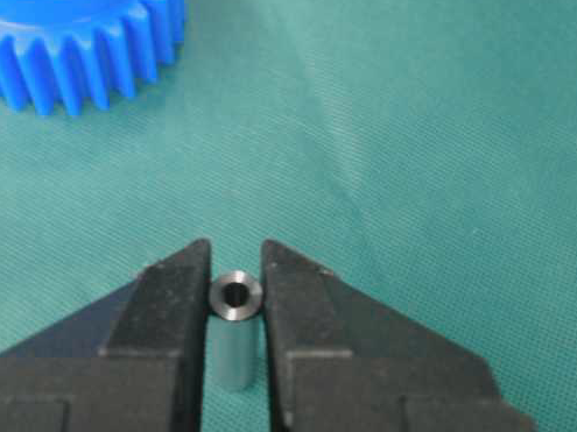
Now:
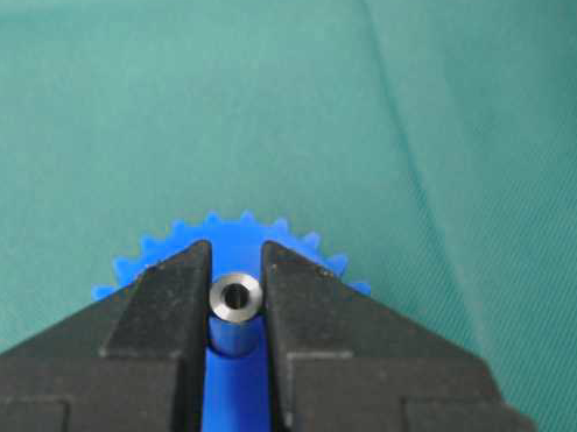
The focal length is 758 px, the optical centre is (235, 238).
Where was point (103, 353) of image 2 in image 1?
on the gripper
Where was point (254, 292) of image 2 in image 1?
moved
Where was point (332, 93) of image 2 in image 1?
out of view
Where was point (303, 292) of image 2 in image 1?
on the gripper
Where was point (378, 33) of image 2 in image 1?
out of view
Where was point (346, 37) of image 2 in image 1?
out of view
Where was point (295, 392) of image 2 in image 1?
on the gripper
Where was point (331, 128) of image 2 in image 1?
out of view
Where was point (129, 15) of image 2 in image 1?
out of view
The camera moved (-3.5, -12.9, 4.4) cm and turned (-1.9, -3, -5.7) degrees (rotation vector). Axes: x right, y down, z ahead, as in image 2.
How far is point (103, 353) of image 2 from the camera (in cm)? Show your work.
Match in image 1: it moves with the camera, so can't triangulate
Estimated depth ≈ 9.6 cm
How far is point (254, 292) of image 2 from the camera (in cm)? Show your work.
Match in image 1: it moved, so can't triangulate
Estimated depth ≈ 14.7 cm
